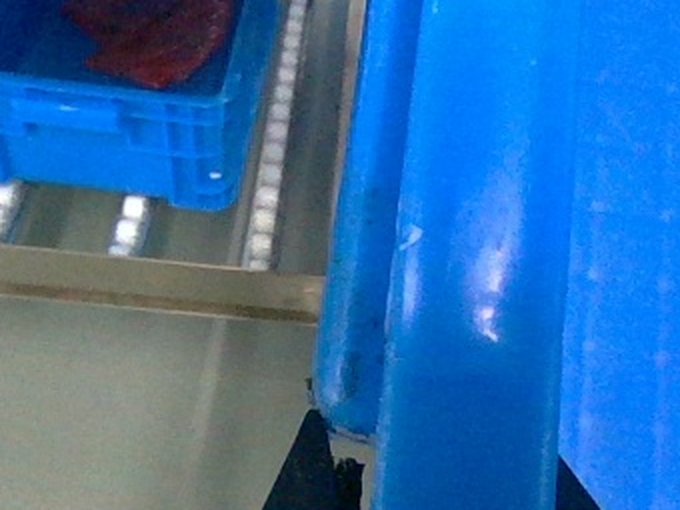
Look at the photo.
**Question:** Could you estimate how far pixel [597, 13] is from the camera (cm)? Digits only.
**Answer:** 24.8

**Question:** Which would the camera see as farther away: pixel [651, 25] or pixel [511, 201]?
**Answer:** pixel [651, 25]

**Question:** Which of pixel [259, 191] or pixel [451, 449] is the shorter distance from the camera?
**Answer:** pixel [451, 449]

